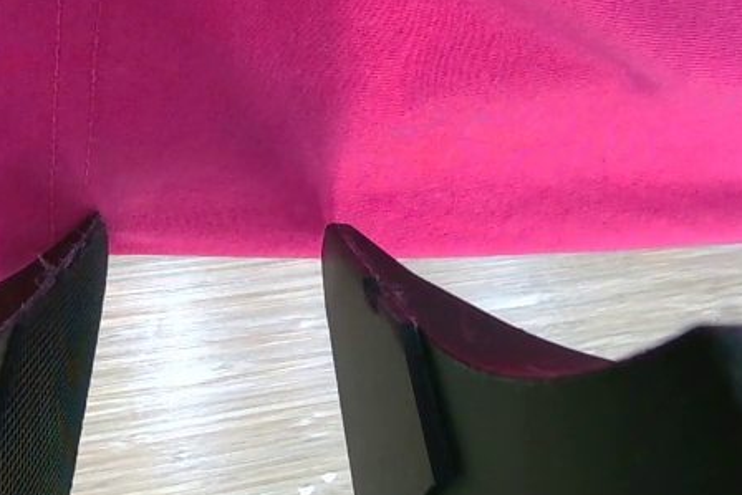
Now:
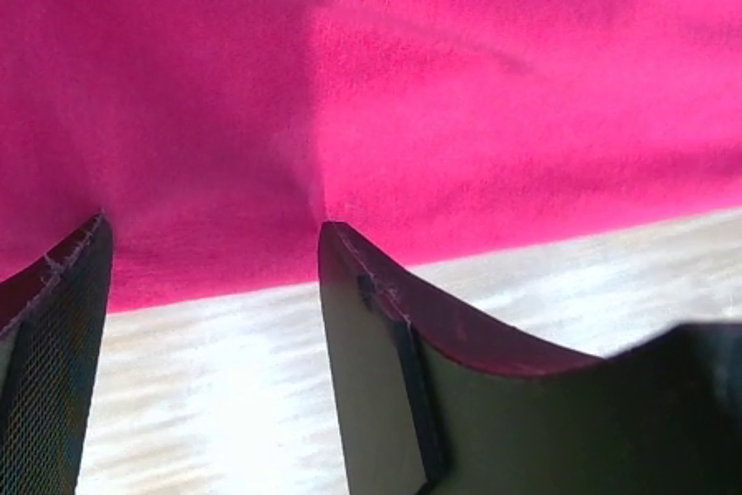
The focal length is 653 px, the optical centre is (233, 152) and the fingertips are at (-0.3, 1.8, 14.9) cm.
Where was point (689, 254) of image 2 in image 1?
[696, 275]
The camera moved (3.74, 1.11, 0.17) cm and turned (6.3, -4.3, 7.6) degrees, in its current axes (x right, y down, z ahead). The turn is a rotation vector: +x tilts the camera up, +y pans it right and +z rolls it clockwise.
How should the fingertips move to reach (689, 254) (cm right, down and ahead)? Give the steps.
Match in image 1: (696, 275)
Lens distortion: small
Corrected for the turn = (696, 275) rotated by (-6.3, 4.3, -7.6) degrees = (804, 289)
Parallax in x = 804 − 689 = 115 px
Pixels from centre = 804 − 233 = 571 px
Depth = (focal length × move right − pixels from centre × move ahead) / parallax = (653 × 3.74 − 571 × 0.17) / 115 = (2442.22 − 97.07) / 115 = 2345.15 / 115 = 20.4 cm
Right of the camera ≈ 14.5 cm
Down from the camera ≈ 3.2 cm
Offset = (right, down, depth) − fingertips = (14.5, 3.2, 20.4) − (-0.3, 1.8, 14.9) = (14.8, 1.4, 5.5) cm
Between the fingers? no
